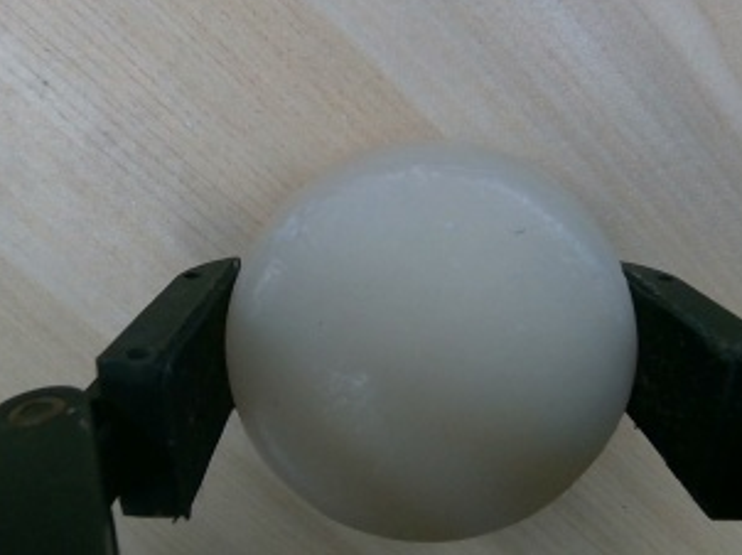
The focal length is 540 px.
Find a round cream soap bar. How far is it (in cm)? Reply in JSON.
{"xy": [431, 327], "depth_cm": 7.5}
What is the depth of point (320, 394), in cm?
7.9
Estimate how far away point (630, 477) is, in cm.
12.6
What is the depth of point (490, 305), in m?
0.075
